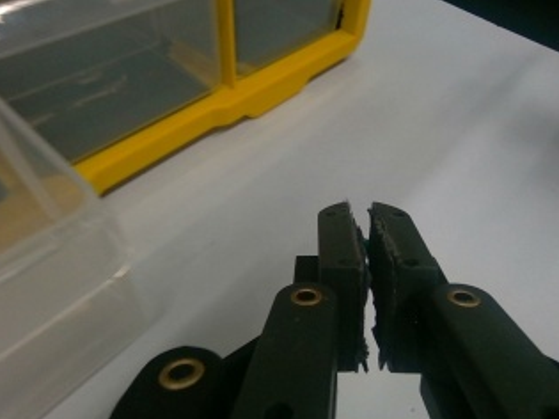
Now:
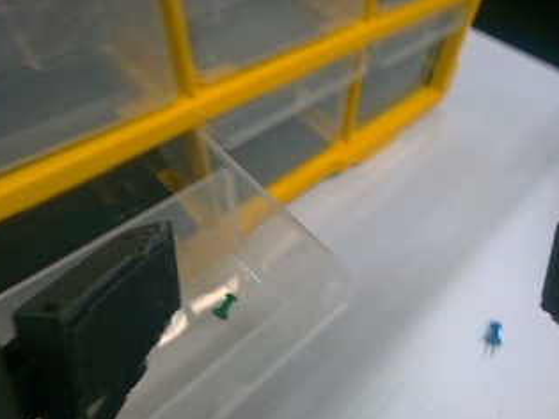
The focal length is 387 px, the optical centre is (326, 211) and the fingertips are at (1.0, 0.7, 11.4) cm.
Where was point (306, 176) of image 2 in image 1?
[176, 126]
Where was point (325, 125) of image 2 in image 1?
[205, 68]
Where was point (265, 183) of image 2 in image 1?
[117, 132]
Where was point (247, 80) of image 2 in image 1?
out of view
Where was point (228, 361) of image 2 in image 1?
out of view
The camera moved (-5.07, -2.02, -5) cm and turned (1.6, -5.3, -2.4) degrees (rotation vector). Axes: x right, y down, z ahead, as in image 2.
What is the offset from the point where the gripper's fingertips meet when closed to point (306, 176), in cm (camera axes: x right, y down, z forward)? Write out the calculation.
Same point in image 1: (176, 126)
Lens distortion: small
Corrected for the turn = (176, 126) rotated by (-1.6, 5.3, 2.4) degrees = (220, 134)
Disparity in x = 220 - 306 = -86 px
Pixels from centre = 220 - 326 = -106 px
Depth = (focal length * move right - pixels from centre * move ahead) / disparity = (387 * (-5.07) - (-106) * (-5)) / (-86) = (-1962.09 - 530) / (-86) = -2492.09 / (-86) = 29.0 cm
Right of the camera = (x - centre x) * depth / focal length = (306 - 326) * 29.0 / 387 = -1.5 cm
Down from the camera = (y - centre y) * depth / focal length = (176 - 211) * 29.0 / 387 = -2.6 cm
From the fingertips = (right, down, depth) - fingertips = (-1.5, -2.6, 29.0) - (1.0, 0.7, 11.4) = (-2.5, -3.3, 17.6) cm
If I closed now, would that point be between the fingertips? no
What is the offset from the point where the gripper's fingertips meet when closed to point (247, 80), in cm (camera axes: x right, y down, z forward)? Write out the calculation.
Same point in image 1: out of view, so can't triangulate
Depth by eye: about 18.7 cm
Right of the camera = (x - centre x) * depth / focal length = (247 - 326) * 18.7 / 387 = -3.8 cm
Down from the camera = (y - centre y) * depth / focal length = (80 - 211) * 18.7 / 387 = -6.3 cm
From the fingertips = (right, down, depth) - fingertips = (-3.8, -6.3, 18.7) - (1.0, 0.7, 11.4) = (-4.8, -7.0, 7.3) cm
If I closed now, would that point be between the fingertips? no
